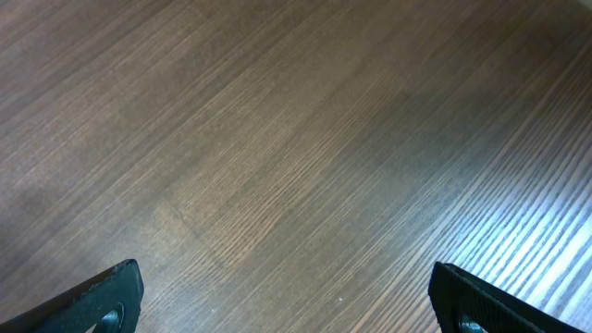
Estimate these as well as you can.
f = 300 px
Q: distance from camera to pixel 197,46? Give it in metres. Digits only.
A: 0.331
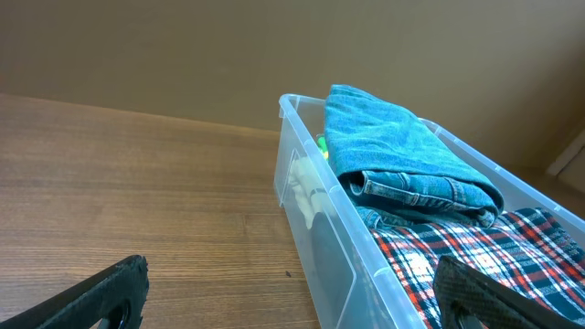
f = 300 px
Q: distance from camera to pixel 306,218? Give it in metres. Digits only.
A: 0.320
